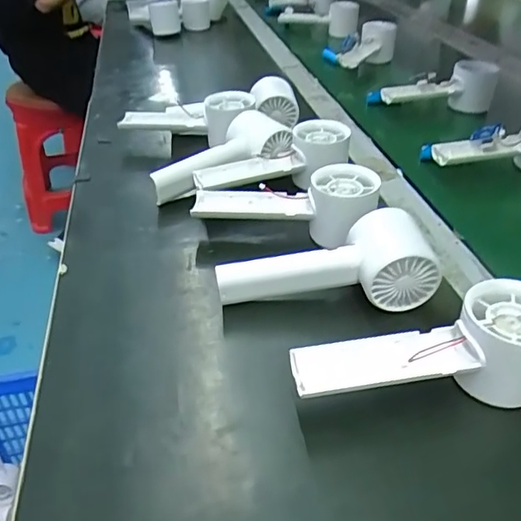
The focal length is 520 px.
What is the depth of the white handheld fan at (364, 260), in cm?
39.1
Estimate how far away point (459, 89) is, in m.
0.699
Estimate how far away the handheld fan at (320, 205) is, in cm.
45.5
